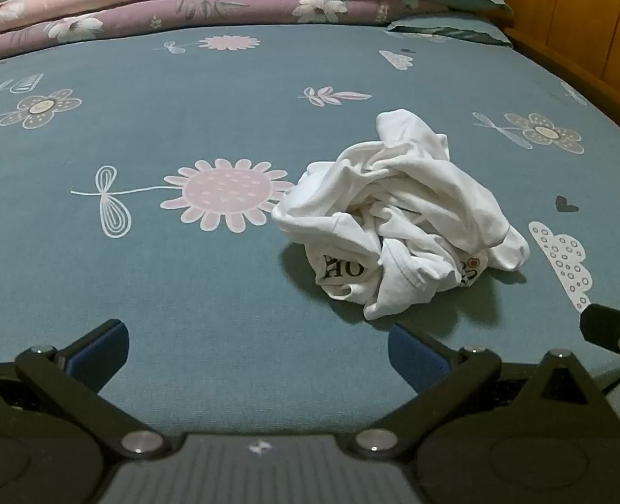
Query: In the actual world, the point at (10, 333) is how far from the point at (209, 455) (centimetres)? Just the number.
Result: 33.1
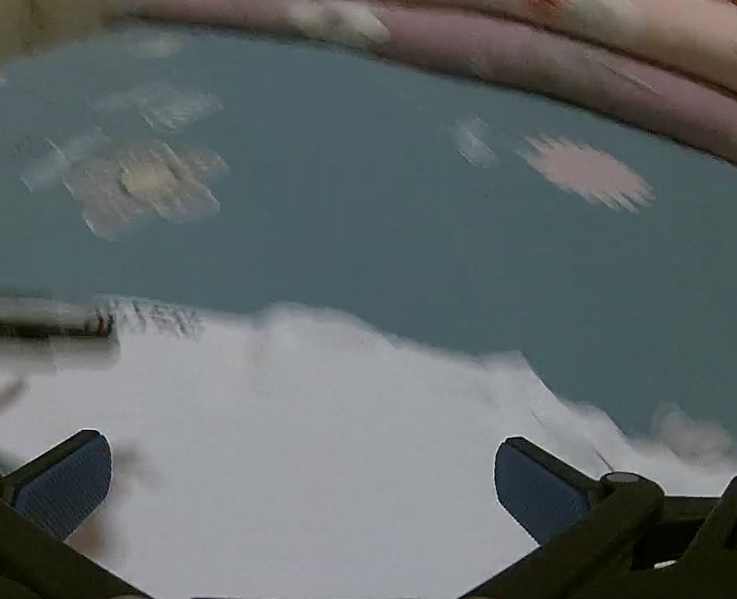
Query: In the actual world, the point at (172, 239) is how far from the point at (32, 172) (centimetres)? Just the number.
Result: 24.0
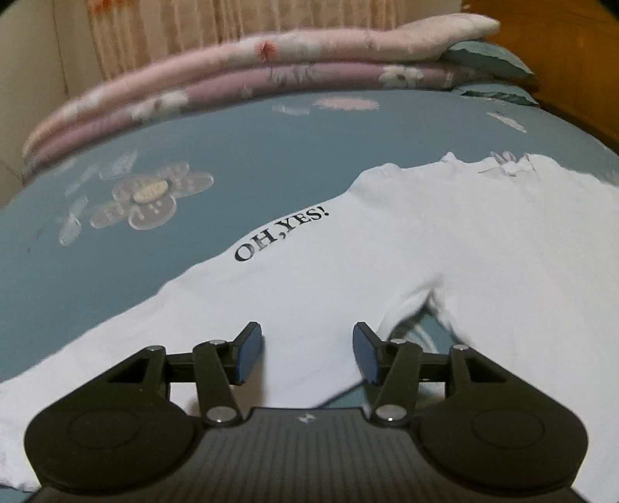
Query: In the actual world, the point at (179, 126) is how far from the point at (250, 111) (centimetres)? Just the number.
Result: 18.0
